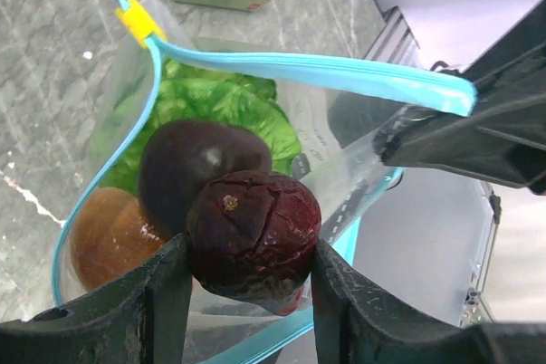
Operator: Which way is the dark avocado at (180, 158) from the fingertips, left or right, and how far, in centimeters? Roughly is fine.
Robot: 3cm to the left, approximately.
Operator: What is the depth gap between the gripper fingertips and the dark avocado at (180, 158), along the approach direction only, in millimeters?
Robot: The dark avocado at (180, 158) is 30mm ahead.
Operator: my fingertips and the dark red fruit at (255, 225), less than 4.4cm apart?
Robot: Yep.
